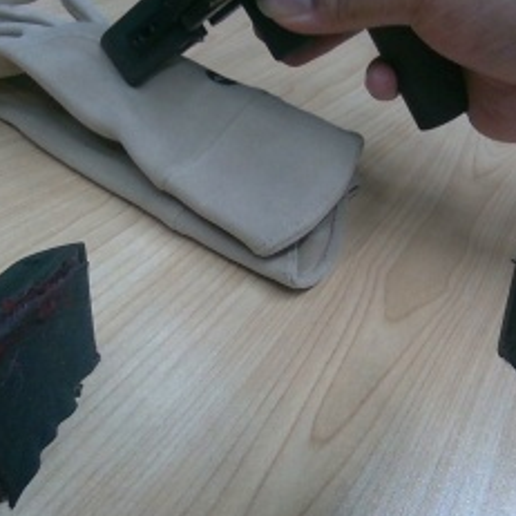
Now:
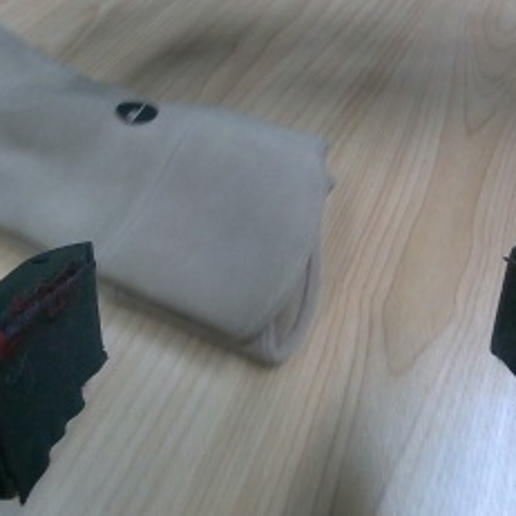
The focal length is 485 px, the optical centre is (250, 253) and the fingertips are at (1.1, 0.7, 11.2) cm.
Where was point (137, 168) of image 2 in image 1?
[211, 115]
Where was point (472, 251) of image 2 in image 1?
[466, 253]
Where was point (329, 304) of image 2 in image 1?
[343, 265]
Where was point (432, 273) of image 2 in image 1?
[430, 261]
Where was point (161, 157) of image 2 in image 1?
[231, 111]
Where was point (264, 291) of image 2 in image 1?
[290, 221]
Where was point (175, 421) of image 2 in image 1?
[207, 316]
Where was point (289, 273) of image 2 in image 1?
[312, 213]
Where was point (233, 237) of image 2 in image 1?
[275, 180]
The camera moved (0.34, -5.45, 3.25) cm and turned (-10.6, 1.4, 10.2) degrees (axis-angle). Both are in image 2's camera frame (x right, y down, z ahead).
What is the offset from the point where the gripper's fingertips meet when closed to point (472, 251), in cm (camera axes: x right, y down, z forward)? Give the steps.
Match in image 1: (466, 253)
Lens distortion: small
Corrected for the turn = (466, 253) rotated by (10.6, -1.4, -10.2) degrees = (446, 125)
Shift in y = 125 − 251 = -126 px
Pixels from centre = 125 − 253 = -128 px
Depth = (focal length × move down − pixels from centre × move ahead) / shift = (485 × (-5.45) − (-128) × 3.25) / (-126) = (-2643.25 − (-416)) / (-126) = -2227.25 / (-126) = 17.7 cm
Right of the camera = (x − centre x) × depth / focal length = (472 − 250) × 17.7 / 485 = 8.1 cm
Down from the camera = (y − centre y) × depth / focal length = (251 − 253) × 17.7 / 485 = -0.1 cm
From the fingertips = (right, down, depth) − fingertips = (8.1, -0.1, 17.7) − (1.1, 0.7, 11.2) = (7.0, -0.8, 6.5) cm
Would closing now pinch that exact spot? no
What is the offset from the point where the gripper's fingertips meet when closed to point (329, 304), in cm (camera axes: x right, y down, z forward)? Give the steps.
Match in image 1: (343, 265)
Lens distortion: small
Corrected for the turn = (343, 265) rotated by (10.6, -1.4, -10.2) degrees = (325, 159)
Shift in y = 159 − 304 = -145 px
Pixels from centre = 159 − 253 = -94 px
Depth = (focal length × move down − pixels from centre × move ahead) / shift = (485 × (-5.45) − (-94) × 3.25) / (-145) = (-2643.25 − (-305.5)) / (-145) = -2337.75 / (-145) = 16.1 cm
Right of the camera = (x − centre x) × depth / focal length = (329 − 250) × 16.1 / 485 = 2.6 cm
Down from the camera = (y − centre y) × depth / focal length = (304 − 253) × 16.1 / 485 = 1.7 cm
From the fingertips = (right, down, depth) − fingertips = (2.6, 1.7, 16.1) − (1.1, 0.7, 11.2) = (1.5, 1.0, 4.9) cm
Would closing now pinch that exact spot? no
